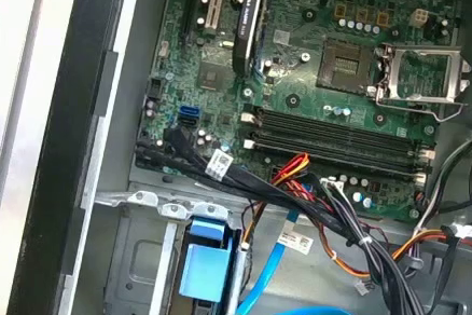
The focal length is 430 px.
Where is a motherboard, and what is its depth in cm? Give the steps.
Location: (310, 25)
Edges: (166, 7), (457, 93)
Apparent size = sqrt((457 - 166)^2 + (93 - 7)^2) = 303 px
Actual size ≈ 24.9 cm
Depth = focal length * actual size / apparent size = 430 * 24.9 / 303 = 35.3 cm
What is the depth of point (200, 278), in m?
0.214
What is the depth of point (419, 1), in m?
0.367
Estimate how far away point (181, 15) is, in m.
0.360
